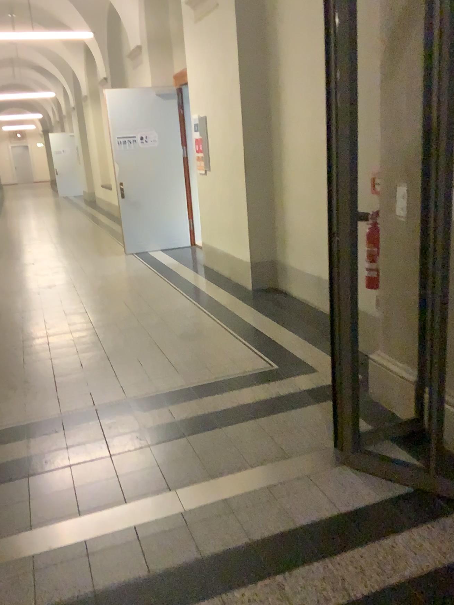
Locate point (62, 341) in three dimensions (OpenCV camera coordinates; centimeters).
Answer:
(-136, 32, 459)

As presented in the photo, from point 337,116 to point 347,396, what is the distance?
47.2 inches

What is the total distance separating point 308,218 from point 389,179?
204cm

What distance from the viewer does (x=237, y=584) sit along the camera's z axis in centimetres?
197

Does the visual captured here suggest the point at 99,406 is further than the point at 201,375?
No

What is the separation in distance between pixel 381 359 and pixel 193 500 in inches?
52.6

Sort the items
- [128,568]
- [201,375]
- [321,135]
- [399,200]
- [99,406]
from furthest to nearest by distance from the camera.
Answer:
[321,135]
[201,375]
[99,406]
[399,200]
[128,568]

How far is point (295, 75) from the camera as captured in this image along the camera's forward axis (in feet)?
15.6

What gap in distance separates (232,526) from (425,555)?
2.40ft

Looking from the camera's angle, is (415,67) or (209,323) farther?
(209,323)

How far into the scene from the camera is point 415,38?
2.45 metres

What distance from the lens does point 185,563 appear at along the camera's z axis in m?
2.07

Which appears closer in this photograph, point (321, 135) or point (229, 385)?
point (229, 385)

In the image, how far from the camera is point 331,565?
201 cm

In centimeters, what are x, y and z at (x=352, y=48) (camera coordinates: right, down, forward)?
(48, -96, 209)

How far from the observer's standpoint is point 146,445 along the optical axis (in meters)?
2.91

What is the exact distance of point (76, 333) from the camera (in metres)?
4.75

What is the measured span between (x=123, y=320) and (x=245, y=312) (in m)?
1.10

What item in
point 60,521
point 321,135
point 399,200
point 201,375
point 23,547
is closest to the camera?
point 23,547

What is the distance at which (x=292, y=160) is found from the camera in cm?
494

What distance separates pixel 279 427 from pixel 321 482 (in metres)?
0.53

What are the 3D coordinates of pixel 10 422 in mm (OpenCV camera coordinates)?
(-1279, 709, 3277)

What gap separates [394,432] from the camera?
2.84 metres
